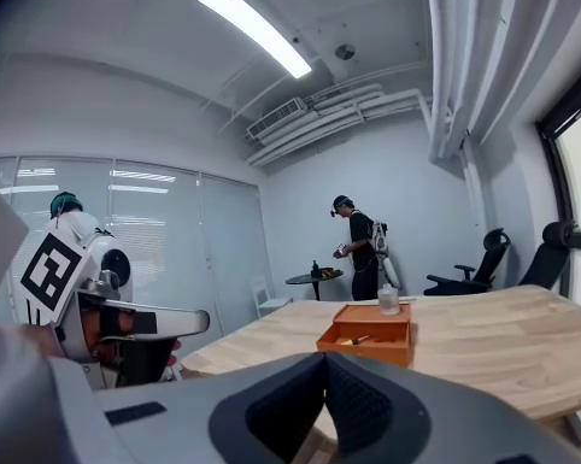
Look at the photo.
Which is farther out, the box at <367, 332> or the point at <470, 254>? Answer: My answer is the point at <470, 254>.
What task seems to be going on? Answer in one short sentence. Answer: Someone seems to be using hand-held grippers to work with an open orange box and the items in and on it on a wooden table.
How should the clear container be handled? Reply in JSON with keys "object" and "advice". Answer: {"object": "clear container", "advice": "Grip it gently by the sides and keep it upright."}
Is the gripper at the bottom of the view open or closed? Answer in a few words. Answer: Closed, or nearly so
